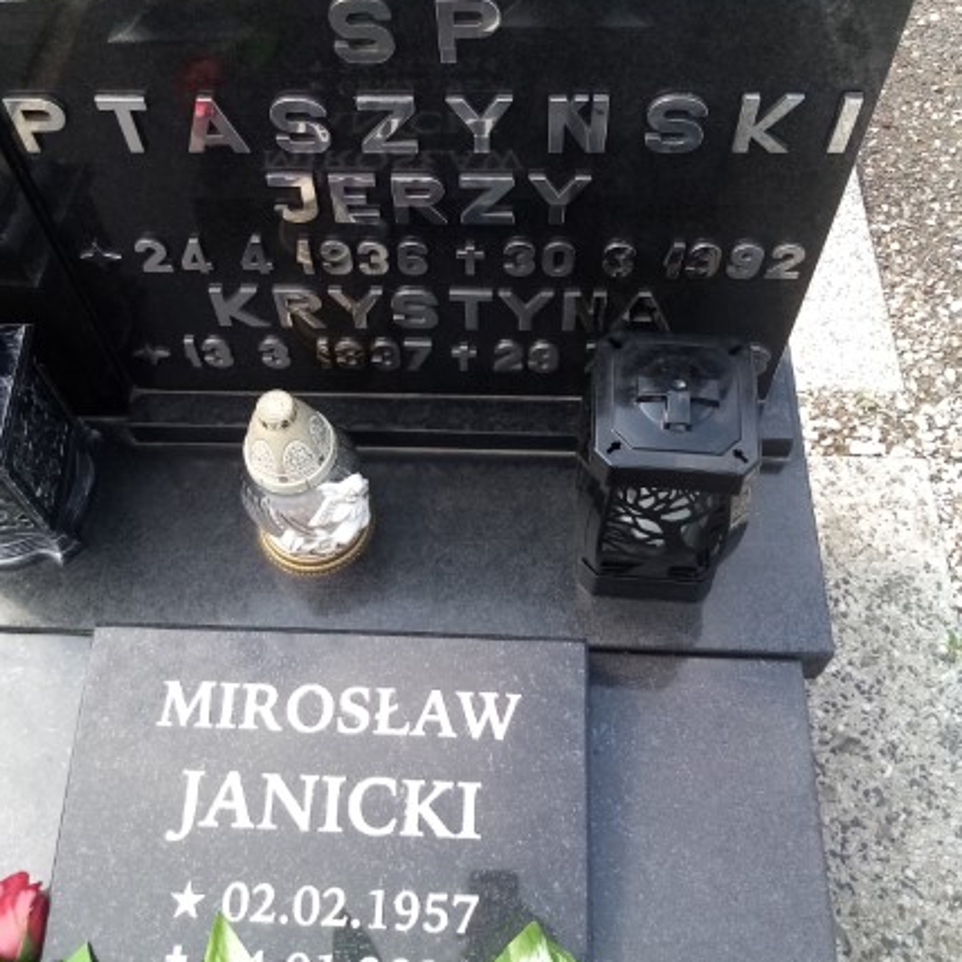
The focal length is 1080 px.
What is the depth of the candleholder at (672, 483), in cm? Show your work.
Opposite edges: (672, 337), (672, 599)
Real span ≈ 20.7 cm
Apparent span = 599 - 337 = 262 px
Distance from the camera = focal length × real span / apparent span = 1080 × 20.7 / 262 = 85.3 cm
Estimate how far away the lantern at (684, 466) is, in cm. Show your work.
Opposite edges: (673, 338), (673, 599)
Real span ≈ 20.6 cm
Apparent span = 599 - 338 = 261 px
Distance from the camera = focal length × real span / apparent span = 1080 × 20.6 / 261 = 85.2 cm
